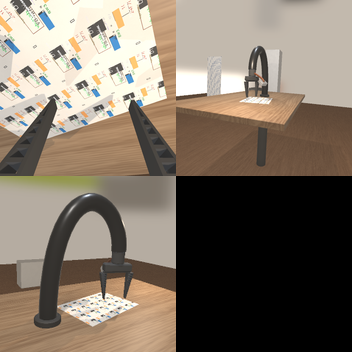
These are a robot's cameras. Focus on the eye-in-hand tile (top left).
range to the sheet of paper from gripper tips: 6.4 centimeters.
